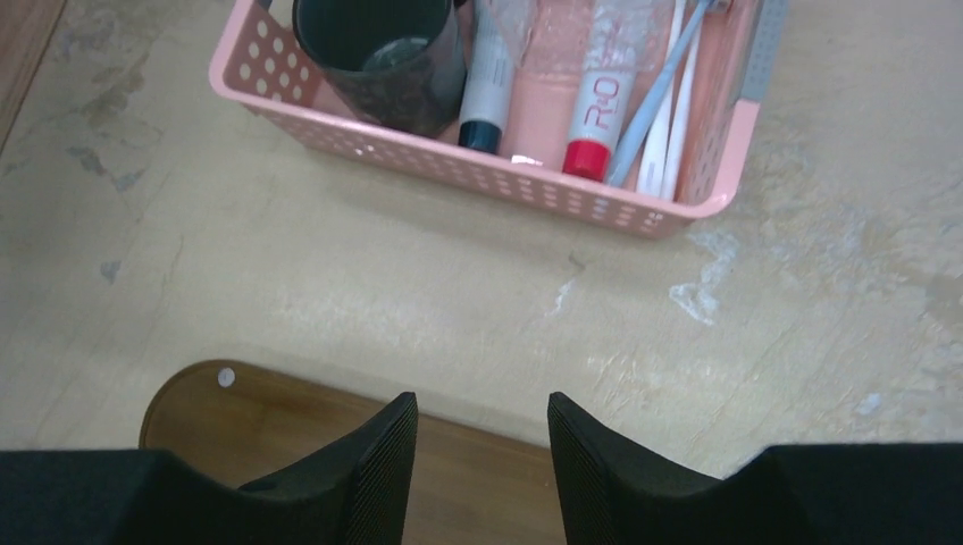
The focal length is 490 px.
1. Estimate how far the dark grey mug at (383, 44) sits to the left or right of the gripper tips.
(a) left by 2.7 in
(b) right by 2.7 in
(a) left by 2.7 in
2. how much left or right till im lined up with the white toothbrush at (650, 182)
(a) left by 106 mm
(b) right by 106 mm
(b) right by 106 mm
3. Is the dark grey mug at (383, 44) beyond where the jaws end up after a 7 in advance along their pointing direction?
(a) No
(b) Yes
(b) Yes
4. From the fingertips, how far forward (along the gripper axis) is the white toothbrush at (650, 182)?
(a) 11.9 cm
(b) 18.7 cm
(b) 18.7 cm
